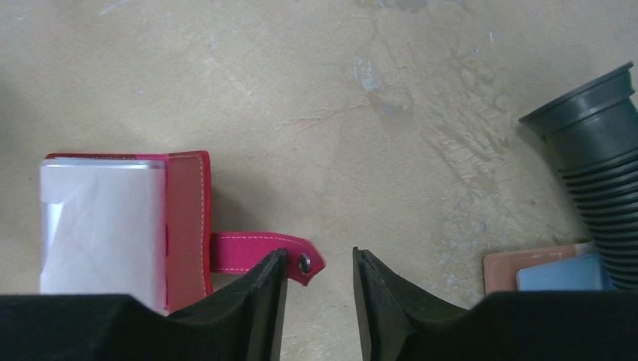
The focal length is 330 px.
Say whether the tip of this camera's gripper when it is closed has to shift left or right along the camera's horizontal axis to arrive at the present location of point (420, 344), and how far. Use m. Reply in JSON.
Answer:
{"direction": "right", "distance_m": 0.020}

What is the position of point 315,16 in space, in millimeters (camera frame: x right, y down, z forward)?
(-6, -108, 210)

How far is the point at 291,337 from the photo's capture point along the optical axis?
0.222 meters

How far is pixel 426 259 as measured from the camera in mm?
217

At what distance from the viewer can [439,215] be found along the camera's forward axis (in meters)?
0.215

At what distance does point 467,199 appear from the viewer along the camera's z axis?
21.4 cm

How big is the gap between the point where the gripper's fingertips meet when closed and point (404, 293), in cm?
6.3

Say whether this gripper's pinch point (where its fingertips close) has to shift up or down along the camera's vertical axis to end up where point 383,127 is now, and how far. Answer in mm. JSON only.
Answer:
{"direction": "up", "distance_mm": 73}

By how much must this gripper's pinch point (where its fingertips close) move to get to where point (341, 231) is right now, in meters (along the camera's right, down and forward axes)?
(0.014, -0.005, 0.071)

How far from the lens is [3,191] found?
22.0cm

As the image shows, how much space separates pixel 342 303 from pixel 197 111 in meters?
0.160

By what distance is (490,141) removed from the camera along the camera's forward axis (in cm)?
21.2

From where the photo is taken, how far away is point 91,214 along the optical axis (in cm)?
18.7

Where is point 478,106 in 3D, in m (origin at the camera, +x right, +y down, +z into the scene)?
(0.100, -0.050, 0.211)

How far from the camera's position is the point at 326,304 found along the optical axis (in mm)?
220

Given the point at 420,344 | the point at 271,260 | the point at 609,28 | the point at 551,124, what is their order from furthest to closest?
1. the point at 609,28
2. the point at 551,124
3. the point at 271,260
4. the point at 420,344

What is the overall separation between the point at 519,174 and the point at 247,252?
0.178 m

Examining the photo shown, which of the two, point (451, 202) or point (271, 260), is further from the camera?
point (451, 202)

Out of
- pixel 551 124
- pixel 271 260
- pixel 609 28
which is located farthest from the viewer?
pixel 609 28

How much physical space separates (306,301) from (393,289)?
14.1 cm

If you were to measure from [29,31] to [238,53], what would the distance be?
140 millimetres

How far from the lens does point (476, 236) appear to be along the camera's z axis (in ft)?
0.707

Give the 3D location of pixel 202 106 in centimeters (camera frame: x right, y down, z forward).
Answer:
(-8.0, -5.1, 21.4)

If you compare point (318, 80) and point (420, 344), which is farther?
point (318, 80)

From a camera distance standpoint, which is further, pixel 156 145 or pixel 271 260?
pixel 156 145

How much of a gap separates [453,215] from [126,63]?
0.238 m

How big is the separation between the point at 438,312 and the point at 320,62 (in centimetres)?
17.9
